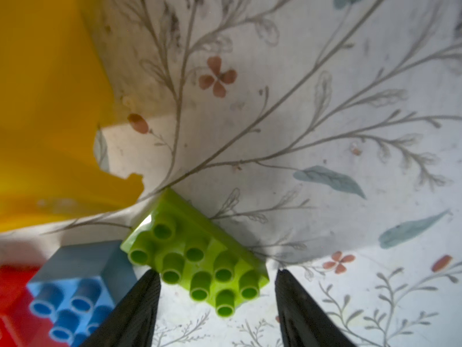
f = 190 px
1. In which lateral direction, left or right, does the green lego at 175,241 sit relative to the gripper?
Left.
